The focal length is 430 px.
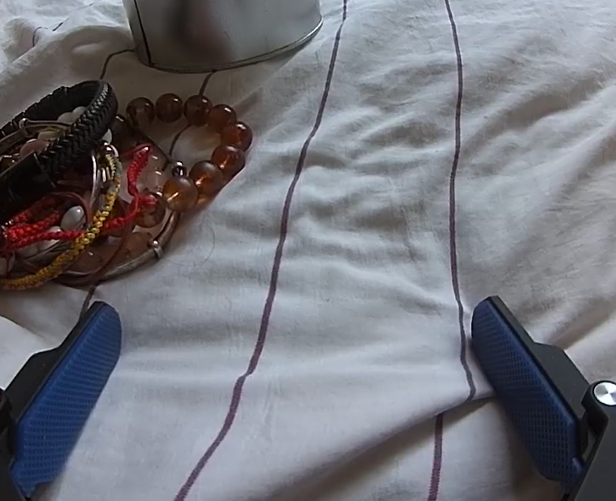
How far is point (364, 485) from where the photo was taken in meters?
0.08

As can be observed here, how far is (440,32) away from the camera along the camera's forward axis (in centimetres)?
17.6

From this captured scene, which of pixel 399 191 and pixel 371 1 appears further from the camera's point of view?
pixel 371 1

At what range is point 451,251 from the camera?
12.5 centimetres

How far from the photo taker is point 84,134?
11.6 cm

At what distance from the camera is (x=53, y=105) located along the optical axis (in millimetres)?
148

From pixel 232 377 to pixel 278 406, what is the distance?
0.01 meters

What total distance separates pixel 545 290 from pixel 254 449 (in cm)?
8.8

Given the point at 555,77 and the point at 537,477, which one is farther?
the point at 555,77

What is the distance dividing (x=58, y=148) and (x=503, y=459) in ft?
0.47

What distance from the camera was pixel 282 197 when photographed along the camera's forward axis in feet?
0.45

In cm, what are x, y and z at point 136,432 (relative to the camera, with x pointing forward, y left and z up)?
(8.6, 3.8, -4.2)

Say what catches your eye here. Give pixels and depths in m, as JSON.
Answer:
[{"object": "bed", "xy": [507, 137], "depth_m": 0.148}]

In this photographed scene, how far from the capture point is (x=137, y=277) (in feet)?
0.40

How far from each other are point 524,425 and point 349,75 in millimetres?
142

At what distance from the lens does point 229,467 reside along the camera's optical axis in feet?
0.26

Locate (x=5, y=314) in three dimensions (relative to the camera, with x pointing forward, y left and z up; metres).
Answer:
(0.108, 0.090, -0.023)

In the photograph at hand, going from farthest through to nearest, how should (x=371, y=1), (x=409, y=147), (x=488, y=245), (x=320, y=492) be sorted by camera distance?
(x=371, y=1), (x=409, y=147), (x=488, y=245), (x=320, y=492)
